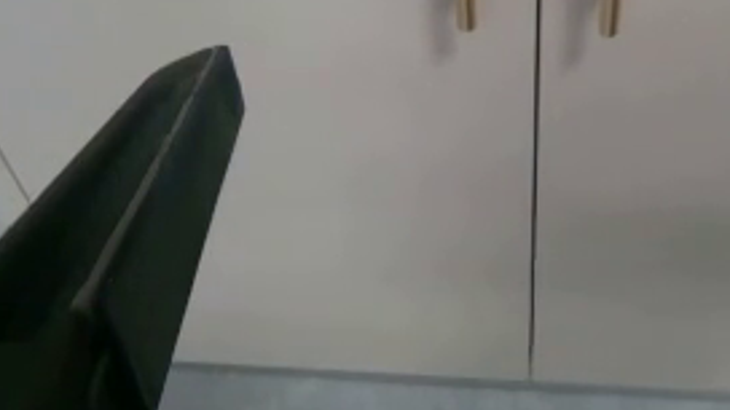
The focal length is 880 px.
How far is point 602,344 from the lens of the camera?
728 mm

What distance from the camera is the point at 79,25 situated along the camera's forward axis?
53.3cm

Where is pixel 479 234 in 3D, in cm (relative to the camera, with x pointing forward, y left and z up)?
(63.4, -8.3, -2.1)

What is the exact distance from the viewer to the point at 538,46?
0.492 meters

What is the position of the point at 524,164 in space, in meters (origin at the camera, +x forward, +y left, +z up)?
(0.569, -0.105, 0.027)

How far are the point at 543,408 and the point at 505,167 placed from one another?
406mm

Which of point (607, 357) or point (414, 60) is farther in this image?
point (607, 357)

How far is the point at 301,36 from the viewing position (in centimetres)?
51.2

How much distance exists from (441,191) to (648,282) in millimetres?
185

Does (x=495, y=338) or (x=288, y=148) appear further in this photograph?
(x=495, y=338)

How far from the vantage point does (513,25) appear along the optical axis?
0.480 m

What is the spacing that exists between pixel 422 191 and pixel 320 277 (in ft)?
0.446

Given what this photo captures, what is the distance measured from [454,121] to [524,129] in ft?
0.145

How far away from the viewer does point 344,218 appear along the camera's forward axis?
64.0 cm

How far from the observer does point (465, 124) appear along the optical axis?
54.8cm

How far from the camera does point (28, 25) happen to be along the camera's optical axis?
1.773 feet

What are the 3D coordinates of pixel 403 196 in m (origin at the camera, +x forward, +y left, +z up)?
(0.613, -0.028, 0.007)

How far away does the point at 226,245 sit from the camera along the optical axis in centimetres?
68.4

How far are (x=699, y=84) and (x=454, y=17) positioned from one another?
5.97 inches

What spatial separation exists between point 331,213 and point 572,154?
0.180 m
